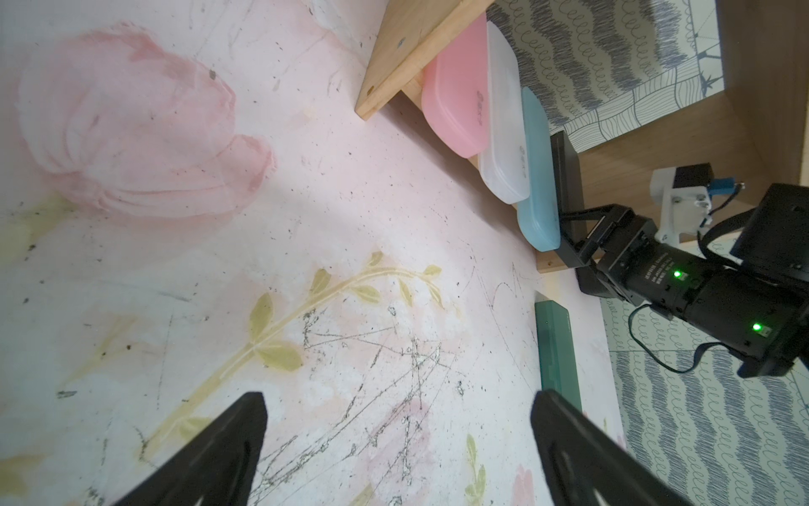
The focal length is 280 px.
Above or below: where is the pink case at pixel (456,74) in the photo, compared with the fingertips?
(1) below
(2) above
(2)
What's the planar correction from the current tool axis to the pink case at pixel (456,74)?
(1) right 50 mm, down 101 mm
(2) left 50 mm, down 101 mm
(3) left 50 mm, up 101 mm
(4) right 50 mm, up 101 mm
(4)
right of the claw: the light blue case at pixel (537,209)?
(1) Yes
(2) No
(1)
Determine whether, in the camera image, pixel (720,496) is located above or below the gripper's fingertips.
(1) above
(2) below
(2)
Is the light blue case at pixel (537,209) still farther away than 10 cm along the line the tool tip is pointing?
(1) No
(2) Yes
(2)
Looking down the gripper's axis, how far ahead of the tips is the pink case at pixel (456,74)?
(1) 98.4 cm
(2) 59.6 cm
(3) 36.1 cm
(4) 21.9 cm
(4)
